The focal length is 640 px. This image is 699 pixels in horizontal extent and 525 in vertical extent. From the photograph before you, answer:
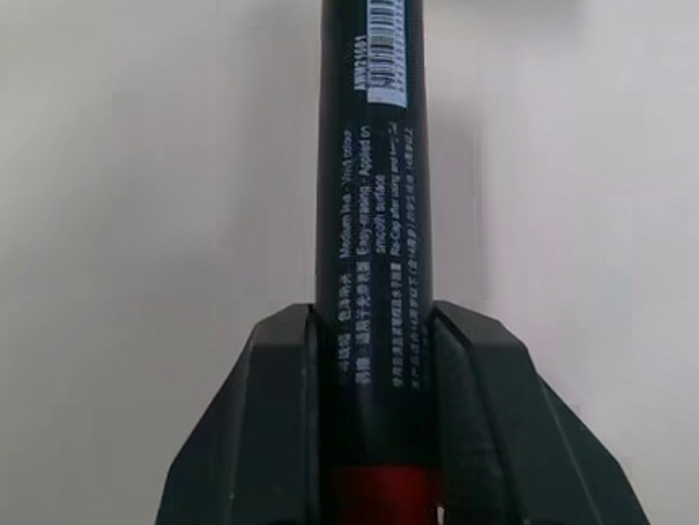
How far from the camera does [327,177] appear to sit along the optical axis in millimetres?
97

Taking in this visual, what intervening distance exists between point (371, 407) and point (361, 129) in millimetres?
41

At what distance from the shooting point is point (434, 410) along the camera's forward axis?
0.083 metres

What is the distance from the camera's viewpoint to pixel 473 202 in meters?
0.140

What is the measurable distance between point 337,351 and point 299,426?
0.020 m

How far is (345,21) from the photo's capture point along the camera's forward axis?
103mm

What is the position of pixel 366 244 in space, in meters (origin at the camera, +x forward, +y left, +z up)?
(0.089, -0.002, 0.002)

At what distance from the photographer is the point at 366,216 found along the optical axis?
0.090 metres

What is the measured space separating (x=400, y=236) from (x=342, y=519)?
38mm

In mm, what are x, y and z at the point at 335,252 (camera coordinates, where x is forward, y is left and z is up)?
(90, 2, 1)

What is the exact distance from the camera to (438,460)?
0.265 ft

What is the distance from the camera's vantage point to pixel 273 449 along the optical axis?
63mm

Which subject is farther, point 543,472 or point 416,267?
point 416,267

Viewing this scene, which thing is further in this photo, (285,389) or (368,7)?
(368,7)

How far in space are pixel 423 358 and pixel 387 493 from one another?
1.8 centimetres

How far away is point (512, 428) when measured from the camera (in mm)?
66

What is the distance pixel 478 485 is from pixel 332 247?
3.8 centimetres

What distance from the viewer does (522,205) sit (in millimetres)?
141

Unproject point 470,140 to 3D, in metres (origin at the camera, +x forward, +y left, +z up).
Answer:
(0.144, -0.027, 0.027)

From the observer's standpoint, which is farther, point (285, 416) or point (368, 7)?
point (368, 7)
